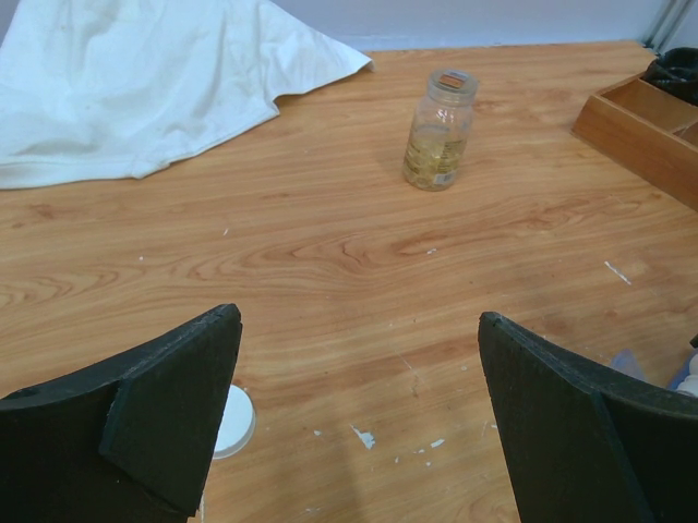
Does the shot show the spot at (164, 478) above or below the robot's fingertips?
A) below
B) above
A
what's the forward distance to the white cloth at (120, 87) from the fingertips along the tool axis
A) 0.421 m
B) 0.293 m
B
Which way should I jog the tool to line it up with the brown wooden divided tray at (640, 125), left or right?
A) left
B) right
B
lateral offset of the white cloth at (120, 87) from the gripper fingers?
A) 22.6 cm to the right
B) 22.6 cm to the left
B
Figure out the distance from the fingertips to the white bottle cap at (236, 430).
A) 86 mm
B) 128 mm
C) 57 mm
B
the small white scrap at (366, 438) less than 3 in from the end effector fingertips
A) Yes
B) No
B
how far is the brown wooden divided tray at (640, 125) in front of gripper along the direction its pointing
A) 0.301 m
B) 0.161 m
A
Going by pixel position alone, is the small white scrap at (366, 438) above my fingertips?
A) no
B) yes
A
